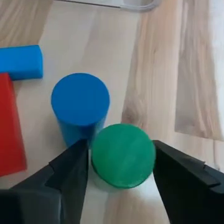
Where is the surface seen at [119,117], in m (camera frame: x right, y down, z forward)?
(0.006, 0.004, 0.163)

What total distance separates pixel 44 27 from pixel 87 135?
5.31 inches

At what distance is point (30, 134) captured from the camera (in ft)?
0.495

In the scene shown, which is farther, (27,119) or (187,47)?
(187,47)

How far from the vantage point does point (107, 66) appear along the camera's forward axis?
180 mm

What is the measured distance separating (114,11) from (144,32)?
1.56 inches

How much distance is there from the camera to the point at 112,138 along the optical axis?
93 millimetres

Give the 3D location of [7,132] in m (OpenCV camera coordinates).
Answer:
(-0.073, 0.014, 0.135)

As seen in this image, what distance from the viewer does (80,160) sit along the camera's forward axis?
0.084 metres

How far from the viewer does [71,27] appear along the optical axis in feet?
0.635

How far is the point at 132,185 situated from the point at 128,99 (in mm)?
94

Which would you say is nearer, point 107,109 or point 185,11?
point 107,109

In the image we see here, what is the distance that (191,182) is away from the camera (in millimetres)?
65

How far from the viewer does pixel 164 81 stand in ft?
0.588

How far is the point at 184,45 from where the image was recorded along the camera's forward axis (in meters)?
0.196

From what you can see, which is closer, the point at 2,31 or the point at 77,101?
the point at 77,101

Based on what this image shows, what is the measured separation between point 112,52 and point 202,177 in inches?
5.78
